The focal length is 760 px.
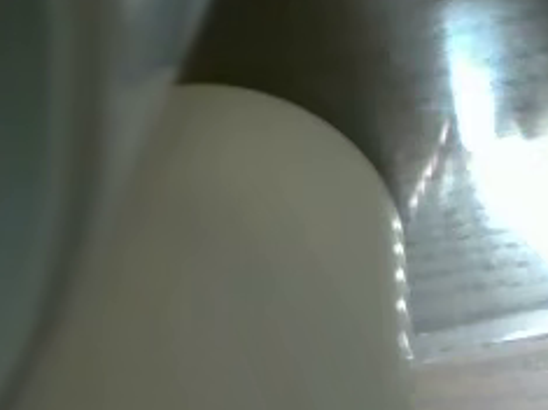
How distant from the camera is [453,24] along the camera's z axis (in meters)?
0.106

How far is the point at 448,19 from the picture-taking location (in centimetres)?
10.6

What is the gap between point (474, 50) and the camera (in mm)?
108

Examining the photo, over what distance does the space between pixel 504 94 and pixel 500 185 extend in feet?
0.055

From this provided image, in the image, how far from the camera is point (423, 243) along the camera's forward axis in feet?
0.427

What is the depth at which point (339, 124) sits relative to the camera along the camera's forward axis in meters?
0.120

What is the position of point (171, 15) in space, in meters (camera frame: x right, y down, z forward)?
(-0.015, -0.028, 0.113)

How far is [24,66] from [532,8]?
7.7cm

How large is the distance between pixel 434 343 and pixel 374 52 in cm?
6.1

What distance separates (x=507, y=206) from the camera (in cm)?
12.2

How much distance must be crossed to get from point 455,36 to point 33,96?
0.066 meters

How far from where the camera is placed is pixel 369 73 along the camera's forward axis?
0.114 m

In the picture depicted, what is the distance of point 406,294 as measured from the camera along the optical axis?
137 millimetres

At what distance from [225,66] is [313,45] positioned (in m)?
0.014

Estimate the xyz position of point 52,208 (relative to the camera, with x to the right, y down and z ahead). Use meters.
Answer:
(-0.036, 0.000, 0.133)

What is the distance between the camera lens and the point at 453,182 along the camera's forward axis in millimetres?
122

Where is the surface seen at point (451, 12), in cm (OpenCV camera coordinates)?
(2.6, -2.8, 10.5)
